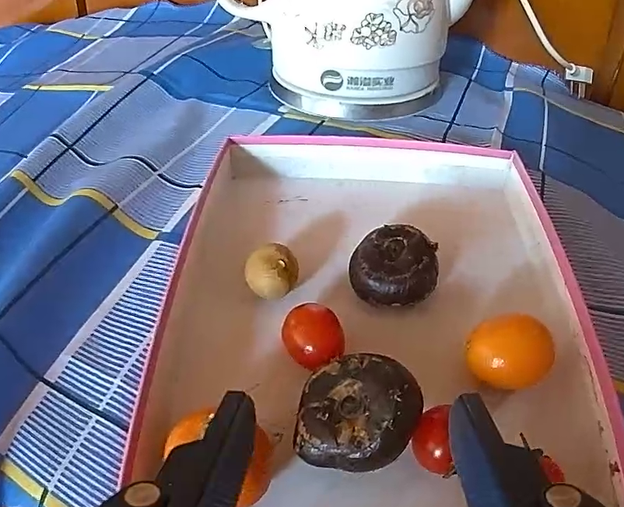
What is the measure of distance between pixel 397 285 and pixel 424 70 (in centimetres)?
22.4

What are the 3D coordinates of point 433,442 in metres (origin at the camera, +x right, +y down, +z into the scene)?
(0.043, 0.068, 0.160)

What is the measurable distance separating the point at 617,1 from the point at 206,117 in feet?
1.432

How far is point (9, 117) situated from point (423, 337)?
455 millimetres

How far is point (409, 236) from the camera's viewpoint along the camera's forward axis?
232mm

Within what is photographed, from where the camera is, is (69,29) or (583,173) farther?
(69,29)

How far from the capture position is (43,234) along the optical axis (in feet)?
0.826

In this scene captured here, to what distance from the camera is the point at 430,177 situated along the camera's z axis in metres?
0.301

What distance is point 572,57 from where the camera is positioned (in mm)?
444

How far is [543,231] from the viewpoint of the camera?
0.238m

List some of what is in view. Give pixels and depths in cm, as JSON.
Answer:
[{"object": "pink tray", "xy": [569, 273], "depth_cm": 21.3}, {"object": "kettle", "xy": [362, 1], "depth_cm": 30.9}, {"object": "longan", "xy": [271, 269], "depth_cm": 22.2}]

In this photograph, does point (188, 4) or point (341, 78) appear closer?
point (341, 78)

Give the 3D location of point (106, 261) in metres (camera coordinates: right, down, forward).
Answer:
(-0.118, 0.004, 0.257)

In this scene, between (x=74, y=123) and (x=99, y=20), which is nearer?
(x=74, y=123)

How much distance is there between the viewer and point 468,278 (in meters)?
0.247

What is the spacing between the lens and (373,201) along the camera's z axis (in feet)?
0.957

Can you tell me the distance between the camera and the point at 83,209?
0.269 meters

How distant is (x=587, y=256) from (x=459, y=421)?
0.204 metres
